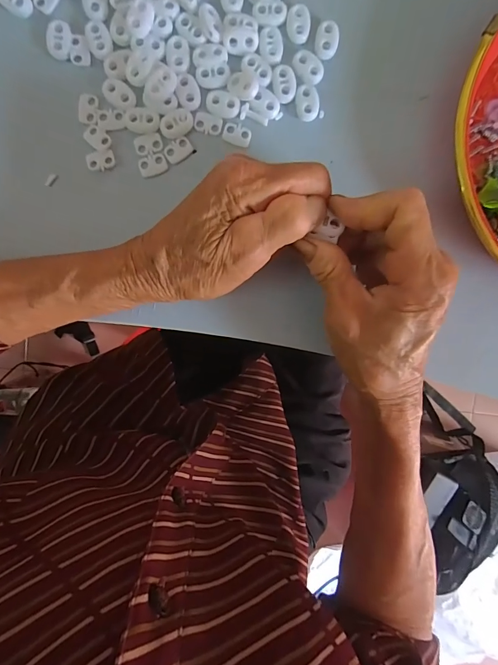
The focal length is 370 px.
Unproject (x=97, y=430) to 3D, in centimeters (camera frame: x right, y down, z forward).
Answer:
(-13.7, 8.9, 33.1)

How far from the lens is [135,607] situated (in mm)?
165

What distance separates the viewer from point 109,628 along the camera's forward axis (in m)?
0.156

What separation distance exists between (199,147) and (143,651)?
0.892 ft

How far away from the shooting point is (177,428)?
342 millimetres

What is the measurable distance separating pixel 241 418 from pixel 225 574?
162 millimetres

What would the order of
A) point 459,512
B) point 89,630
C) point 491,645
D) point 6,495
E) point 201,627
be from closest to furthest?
point 89,630
point 201,627
point 6,495
point 459,512
point 491,645

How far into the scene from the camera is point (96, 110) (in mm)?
237

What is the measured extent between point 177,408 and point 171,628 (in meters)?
0.205

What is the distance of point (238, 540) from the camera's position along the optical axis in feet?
0.819

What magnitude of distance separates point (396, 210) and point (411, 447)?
5.56 inches

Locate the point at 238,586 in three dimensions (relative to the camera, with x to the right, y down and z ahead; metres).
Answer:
(-0.006, 0.149, 0.214)

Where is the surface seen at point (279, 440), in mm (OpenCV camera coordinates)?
(32, 111, 376)

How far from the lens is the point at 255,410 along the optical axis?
1.239 ft

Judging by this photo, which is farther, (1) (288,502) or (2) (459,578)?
(2) (459,578)

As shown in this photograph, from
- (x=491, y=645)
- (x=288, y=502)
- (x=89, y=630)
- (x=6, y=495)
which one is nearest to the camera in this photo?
(x=89, y=630)

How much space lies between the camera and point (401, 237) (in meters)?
0.177

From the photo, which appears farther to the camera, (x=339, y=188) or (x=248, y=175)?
(x=339, y=188)

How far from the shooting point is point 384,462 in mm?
240

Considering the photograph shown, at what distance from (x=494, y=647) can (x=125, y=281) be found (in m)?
1.321

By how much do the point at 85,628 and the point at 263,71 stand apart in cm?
31.1

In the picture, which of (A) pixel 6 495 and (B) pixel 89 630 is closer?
(B) pixel 89 630

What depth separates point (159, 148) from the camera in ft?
0.791
